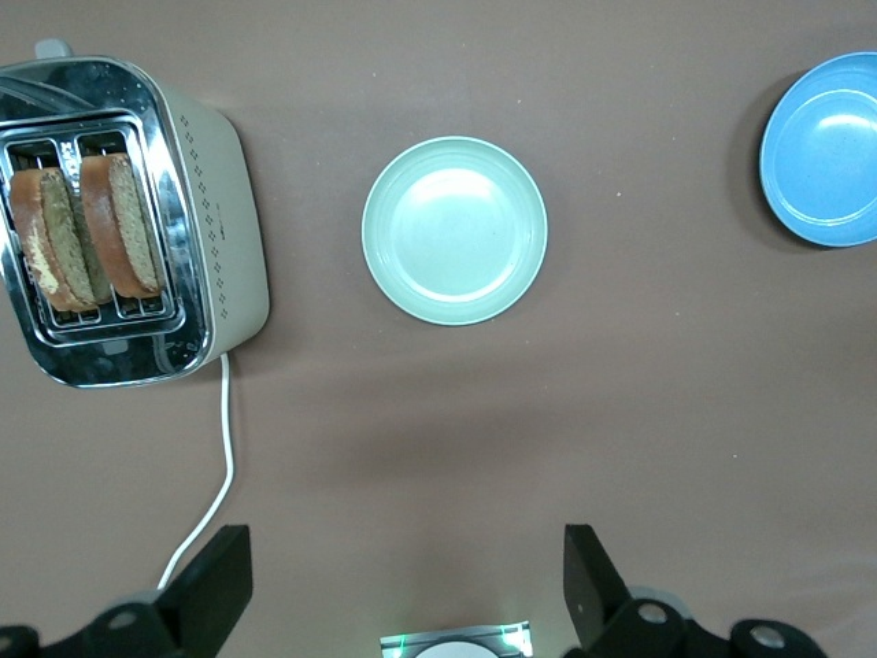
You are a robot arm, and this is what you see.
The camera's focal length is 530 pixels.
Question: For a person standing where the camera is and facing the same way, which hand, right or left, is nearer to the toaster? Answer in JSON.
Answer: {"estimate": "left"}

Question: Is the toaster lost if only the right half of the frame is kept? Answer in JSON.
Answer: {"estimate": "yes"}

